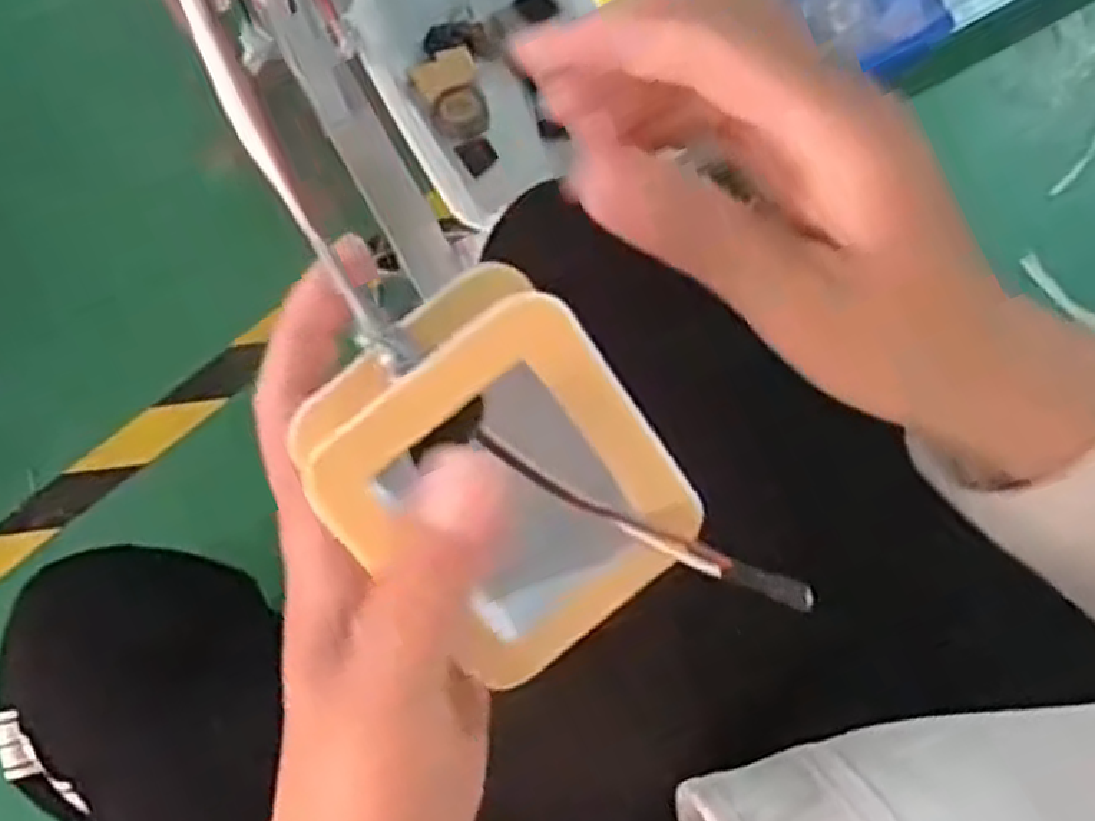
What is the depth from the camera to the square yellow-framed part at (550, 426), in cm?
24.2
